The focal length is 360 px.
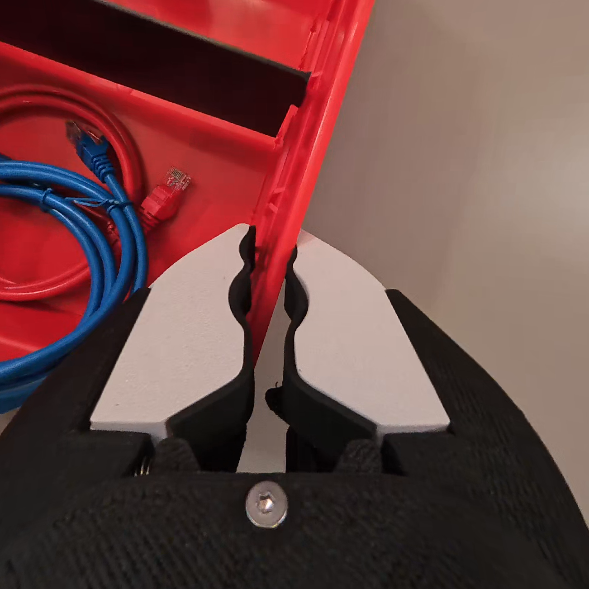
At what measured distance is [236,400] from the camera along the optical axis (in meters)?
0.073

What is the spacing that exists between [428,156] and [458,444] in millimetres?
198

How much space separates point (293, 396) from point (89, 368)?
0.042m

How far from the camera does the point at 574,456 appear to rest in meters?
0.258

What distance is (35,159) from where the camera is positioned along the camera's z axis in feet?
0.580

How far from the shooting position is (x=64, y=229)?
183 mm

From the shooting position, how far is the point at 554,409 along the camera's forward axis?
0.829 feet

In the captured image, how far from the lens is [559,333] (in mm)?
248

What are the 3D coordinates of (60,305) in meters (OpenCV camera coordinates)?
(-0.125, 0.004, 0.187)

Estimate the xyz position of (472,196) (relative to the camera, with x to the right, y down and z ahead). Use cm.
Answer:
(10.9, -6.3, 22.9)

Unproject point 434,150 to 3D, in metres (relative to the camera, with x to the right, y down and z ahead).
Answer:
(0.085, -0.091, 0.222)

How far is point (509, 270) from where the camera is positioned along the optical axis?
23.8cm

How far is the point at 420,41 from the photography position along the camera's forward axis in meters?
0.212

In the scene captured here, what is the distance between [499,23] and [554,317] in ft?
0.618

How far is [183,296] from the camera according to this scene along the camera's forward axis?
0.091 metres
